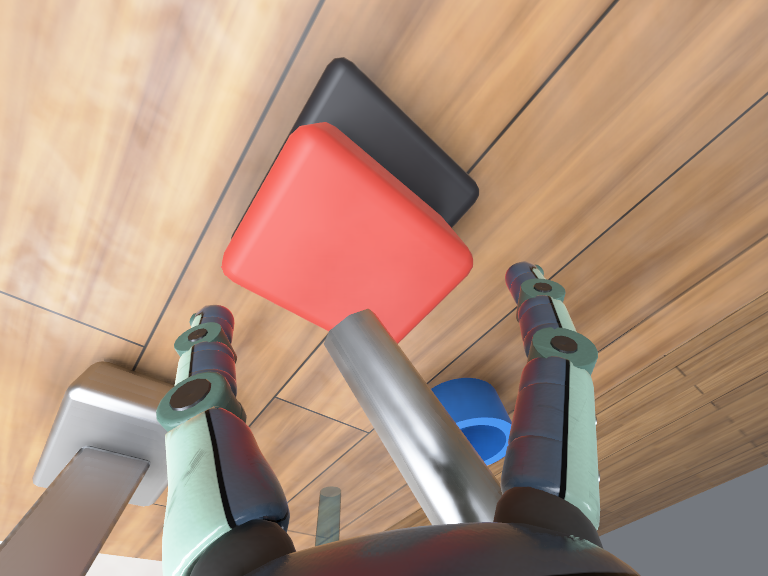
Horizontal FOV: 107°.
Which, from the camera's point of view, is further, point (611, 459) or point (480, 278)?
point (611, 459)

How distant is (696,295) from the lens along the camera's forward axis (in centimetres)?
28.8

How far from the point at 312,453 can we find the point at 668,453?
9.622 ft

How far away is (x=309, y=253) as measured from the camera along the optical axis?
123mm

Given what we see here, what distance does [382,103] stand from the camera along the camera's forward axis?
157 millimetres

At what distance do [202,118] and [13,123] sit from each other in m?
0.110

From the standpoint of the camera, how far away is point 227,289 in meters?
0.240

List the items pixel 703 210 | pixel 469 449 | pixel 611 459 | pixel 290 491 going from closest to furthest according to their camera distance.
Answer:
1. pixel 469 449
2. pixel 703 210
3. pixel 290 491
4. pixel 611 459

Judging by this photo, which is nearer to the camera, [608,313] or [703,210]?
[703,210]

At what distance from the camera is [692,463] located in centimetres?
219.4

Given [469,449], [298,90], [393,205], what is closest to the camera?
[469,449]

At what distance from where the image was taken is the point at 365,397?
0.261ft

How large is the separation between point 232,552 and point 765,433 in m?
3.561

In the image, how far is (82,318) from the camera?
0.243 metres

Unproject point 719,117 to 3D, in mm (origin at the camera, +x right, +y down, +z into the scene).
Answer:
(239, -121, 202)

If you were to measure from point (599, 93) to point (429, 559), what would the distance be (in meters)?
0.263

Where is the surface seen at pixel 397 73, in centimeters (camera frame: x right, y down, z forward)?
(0.8, -13.1, 17.4)

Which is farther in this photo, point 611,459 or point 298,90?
point 611,459

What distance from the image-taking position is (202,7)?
152mm

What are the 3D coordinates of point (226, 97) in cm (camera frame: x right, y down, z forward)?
(-9.6, -11.6, 17.3)

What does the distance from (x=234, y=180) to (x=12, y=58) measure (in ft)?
0.394

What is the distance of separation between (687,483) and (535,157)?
3.695 m

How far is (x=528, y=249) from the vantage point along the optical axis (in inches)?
9.62
